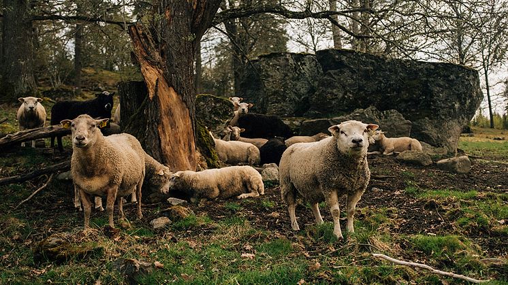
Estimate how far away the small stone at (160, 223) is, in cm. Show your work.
Edge pixels: (150, 225), (170, 219)
True size ≈ 33.7 cm
Size in the image = sqrt((170 - 150)^2 + (225 - 219)^2) = 21 px
Focal length ≈ 450 px
Depth = focal length * true size / size in the image = 450 * 33.7 / 21 = 722.1 cm
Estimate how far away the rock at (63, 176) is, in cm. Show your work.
Edge pixels: (56, 178), (71, 175)
True size ≈ 32.1 cm
Size in the image = sqrt((71 - 56)^2 + (178 - 175)^2) = 15 px
Depth = focal length * true size / size in the image = 450 * 32.1 / 15 = 963.0 cm
